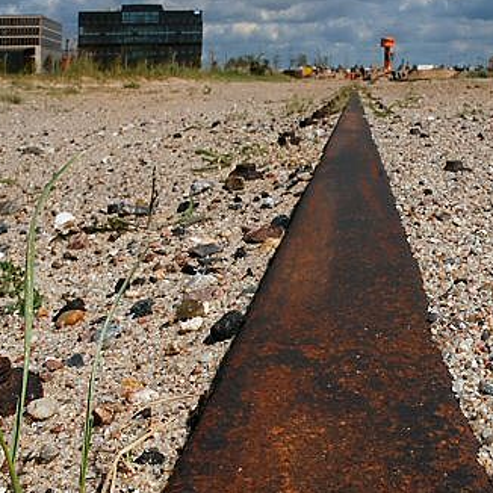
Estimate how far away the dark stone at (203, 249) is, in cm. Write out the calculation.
Endpoints: (188, 252), (222, 249)
Actual size ≈ 7.3 cm
Size in the image = sqrt((222 - 188)^2 + (252 - 249)^2) = 34 px
Focal length ≈ 900 px
Depth = focal length * actual size / size in the image = 900 * 7.3 / 34 = 193.2 cm
